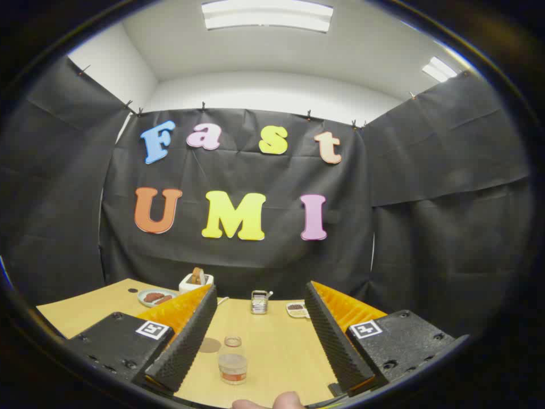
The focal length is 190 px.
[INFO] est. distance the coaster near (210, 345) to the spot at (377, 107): 2514 millimetres
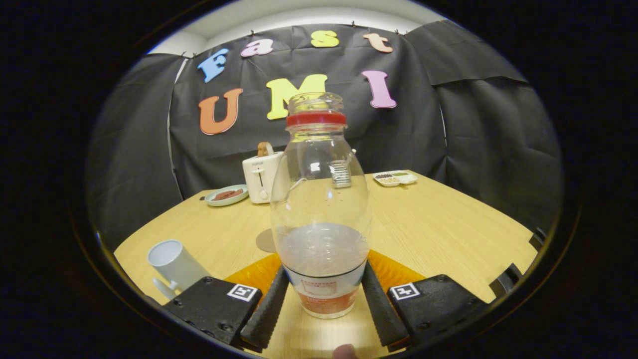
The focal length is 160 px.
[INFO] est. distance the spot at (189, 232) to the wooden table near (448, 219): 662 millimetres
